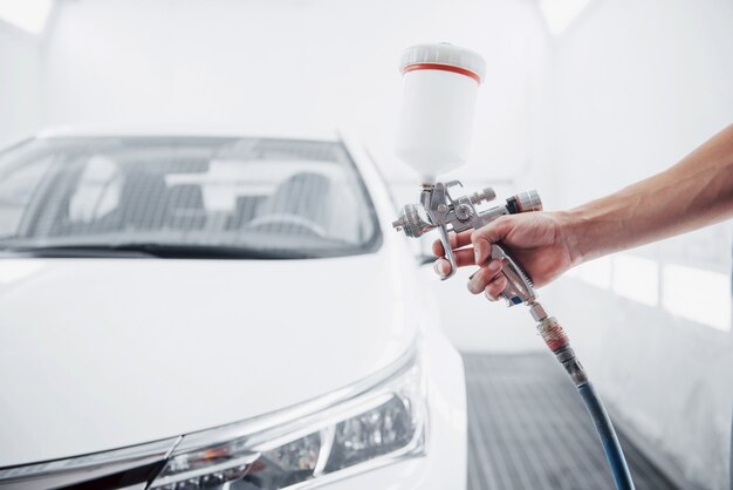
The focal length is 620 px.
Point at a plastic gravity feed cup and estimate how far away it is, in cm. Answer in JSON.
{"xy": [437, 107], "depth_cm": 71.0}
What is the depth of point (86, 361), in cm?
82.6
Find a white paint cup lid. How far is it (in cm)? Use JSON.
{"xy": [443, 60], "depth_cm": 69.2}
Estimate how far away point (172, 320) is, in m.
0.913
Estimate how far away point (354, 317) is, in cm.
95.1
